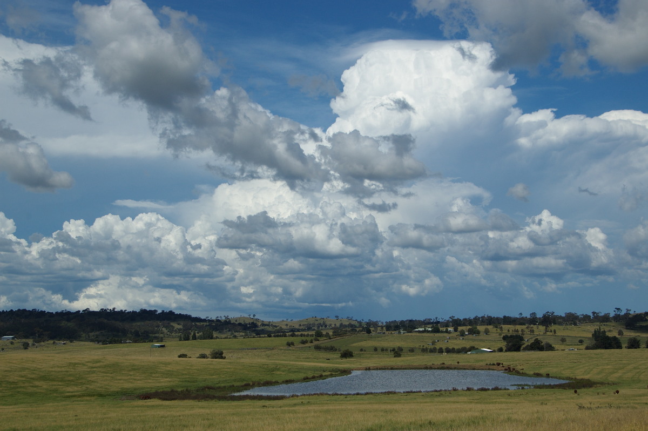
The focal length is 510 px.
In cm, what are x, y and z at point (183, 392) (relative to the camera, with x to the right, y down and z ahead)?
(-1915, 2425, 7031)

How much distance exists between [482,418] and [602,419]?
7718mm

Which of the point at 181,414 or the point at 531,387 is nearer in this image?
the point at 181,414

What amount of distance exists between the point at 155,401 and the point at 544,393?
43.6 metres

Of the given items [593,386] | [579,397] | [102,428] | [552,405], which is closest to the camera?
[102,428]

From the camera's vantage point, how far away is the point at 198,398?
210ft

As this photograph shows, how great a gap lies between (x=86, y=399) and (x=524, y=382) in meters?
61.3

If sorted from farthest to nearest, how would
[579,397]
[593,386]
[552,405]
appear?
[593,386], [579,397], [552,405]

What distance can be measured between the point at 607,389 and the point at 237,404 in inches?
1662

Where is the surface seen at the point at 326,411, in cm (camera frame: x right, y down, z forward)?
(20, 1634, 4281)

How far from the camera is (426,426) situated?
29.1 meters

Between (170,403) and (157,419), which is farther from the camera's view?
(170,403)

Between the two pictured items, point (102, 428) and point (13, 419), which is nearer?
point (102, 428)

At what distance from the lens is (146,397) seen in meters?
65.4

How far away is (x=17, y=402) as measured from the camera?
6153 cm

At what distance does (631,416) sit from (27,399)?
66.1m

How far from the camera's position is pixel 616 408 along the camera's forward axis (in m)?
35.2

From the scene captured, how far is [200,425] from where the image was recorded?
3438 centimetres

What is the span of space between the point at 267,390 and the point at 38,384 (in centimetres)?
3371

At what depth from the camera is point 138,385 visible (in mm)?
78750

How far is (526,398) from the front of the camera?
50.7 m

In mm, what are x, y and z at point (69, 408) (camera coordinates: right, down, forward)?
(-26039, 19730, 52719)

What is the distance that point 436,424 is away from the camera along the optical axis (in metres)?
29.9
